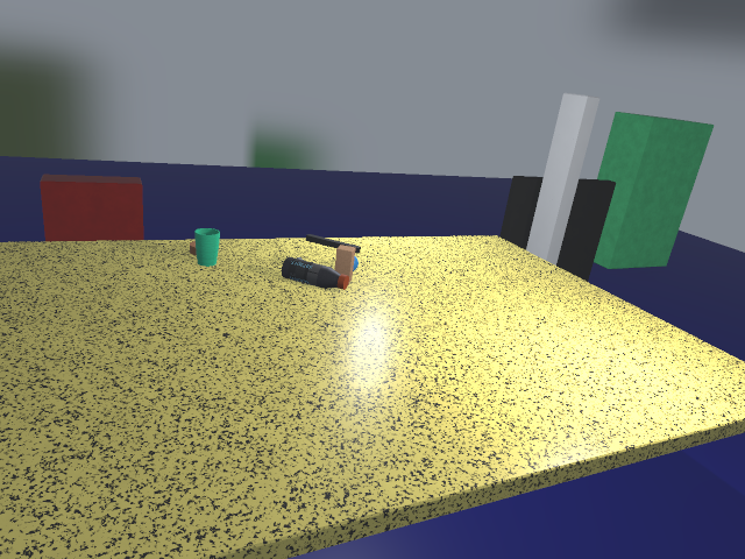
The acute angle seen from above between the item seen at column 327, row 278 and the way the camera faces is 72 deg.
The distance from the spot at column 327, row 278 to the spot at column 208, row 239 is 10.3 inches.
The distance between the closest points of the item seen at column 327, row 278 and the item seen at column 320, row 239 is 8.9 inches.
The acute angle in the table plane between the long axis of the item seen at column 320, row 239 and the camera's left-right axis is 22 deg.
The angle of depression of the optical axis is 21 deg.
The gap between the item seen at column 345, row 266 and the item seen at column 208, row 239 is 9.8 inches.
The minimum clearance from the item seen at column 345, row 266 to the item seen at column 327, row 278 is 0.6 inches.
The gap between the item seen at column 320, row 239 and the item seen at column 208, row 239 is 11.0 inches.
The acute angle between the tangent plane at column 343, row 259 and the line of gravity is 0 deg.
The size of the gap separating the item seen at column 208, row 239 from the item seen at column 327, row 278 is 5.9 inches.
